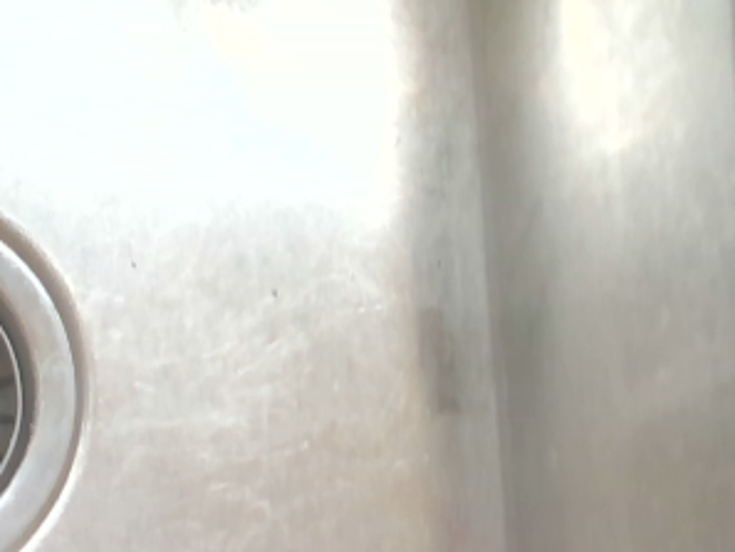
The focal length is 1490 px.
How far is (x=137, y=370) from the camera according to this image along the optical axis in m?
0.404

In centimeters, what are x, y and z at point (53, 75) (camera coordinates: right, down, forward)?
(-8.7, -5.5, 41.2)

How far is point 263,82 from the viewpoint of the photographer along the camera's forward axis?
420 millimetres

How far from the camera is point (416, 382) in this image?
410mm

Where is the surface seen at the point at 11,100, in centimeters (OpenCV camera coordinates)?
(-9.8, -4.9, 41.0)

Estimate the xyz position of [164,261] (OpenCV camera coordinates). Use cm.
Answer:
(-5.6, -0.4, 41.1)

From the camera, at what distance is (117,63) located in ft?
1.360

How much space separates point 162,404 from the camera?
40.4cm

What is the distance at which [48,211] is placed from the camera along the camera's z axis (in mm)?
408

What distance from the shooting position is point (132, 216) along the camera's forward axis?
410mm

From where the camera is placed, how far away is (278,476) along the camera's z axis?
0.400m

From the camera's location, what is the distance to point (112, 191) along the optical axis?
0.410 m
